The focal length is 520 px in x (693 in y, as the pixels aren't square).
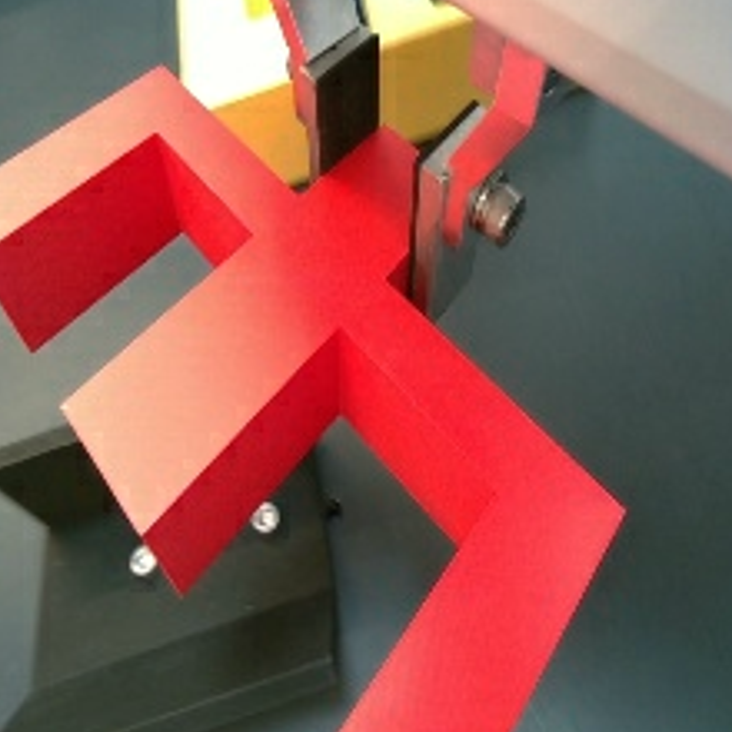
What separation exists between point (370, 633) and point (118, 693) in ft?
0.295

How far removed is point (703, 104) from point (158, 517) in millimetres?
101

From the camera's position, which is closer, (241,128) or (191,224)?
(191,224)

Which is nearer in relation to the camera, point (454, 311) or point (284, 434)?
point (284, 434)

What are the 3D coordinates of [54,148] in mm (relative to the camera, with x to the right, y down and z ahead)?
(-88, -46, 143)

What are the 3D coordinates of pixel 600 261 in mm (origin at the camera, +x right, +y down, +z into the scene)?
(115, -39, 253)

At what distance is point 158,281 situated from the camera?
0.285m

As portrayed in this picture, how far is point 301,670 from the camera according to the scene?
15.9 cm

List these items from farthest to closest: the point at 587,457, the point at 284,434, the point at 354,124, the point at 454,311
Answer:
the point at 454,311, the point at 587,457, the point at 354,124, the point at 284,434

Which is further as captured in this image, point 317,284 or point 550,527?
point 317,284

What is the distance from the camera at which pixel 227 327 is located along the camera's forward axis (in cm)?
12.0

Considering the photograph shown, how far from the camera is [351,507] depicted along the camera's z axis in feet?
0.718

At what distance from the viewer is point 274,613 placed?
0.636 feet

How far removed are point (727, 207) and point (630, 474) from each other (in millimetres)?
126

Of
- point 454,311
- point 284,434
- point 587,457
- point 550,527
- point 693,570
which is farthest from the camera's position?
point 454,311

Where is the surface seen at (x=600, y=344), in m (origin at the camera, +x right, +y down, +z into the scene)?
(0.106, -0.007, 0.235)

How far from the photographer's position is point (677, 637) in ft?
0.605

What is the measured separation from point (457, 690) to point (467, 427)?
3.9cm

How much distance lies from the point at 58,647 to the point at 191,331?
146 mm

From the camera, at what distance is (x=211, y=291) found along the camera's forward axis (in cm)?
12.5

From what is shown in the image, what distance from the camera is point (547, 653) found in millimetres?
94

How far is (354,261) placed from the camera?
0.430 feet
